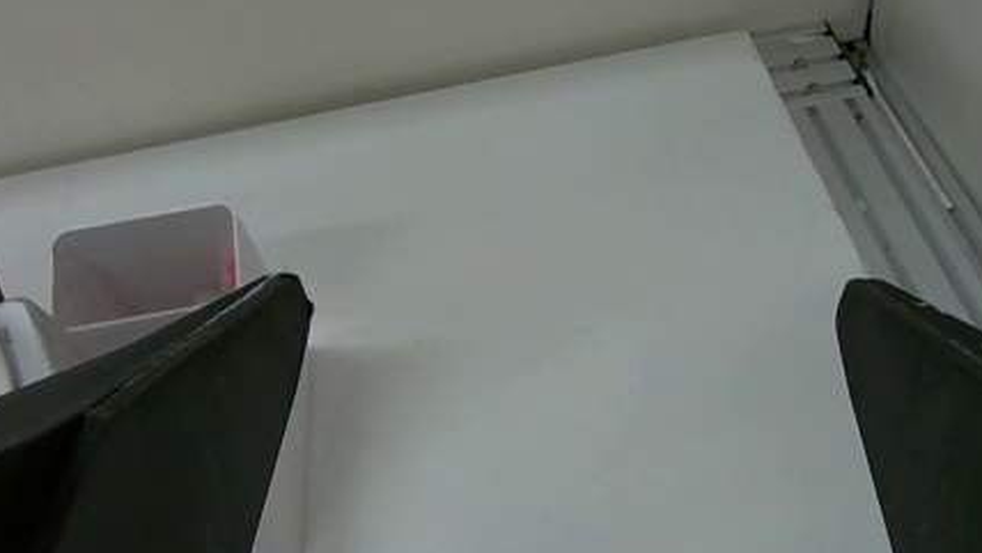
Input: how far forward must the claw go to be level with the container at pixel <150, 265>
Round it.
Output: about 19 cm
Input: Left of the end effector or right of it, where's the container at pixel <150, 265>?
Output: left
